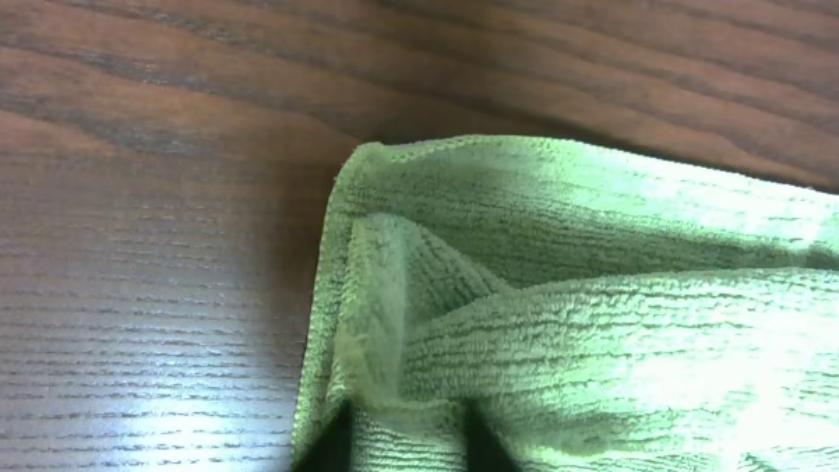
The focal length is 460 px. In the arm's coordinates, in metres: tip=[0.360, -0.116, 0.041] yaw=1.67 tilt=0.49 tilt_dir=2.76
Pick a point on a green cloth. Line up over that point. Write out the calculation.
Green cloth: at (574, 236)
Spot straight below the gripper: (364, 353)
Gap right in the picture ≈ 0.071 m
Gap up in the picture ≈ 0.037 m
Picture right, in the arm's axes = (cos(yaw), sin(yaw)) = (cos(1.67), sin(1.67)) = (-0.099, 0.995)
Picture up, in the arm's axes = (-sin(yaw), cos(yaw)) = (-0.995, -0.099)
Move = gap right × picture right + gap up × picture up = 0.071 × (-0.099, 0.995) + 0.037 × (-0.995, -0.099) = (-0.044, 0.067) m
New position = tip + move = (0.360, -0.116) + (-0.044, 0.067) = (0.316, -0.049) m
Distance to move = √((-0.044)² + 0.067²) = 0.080 m
Lined up before moving (within 0.02 m)? 0.080 ≥ 0.02, so no
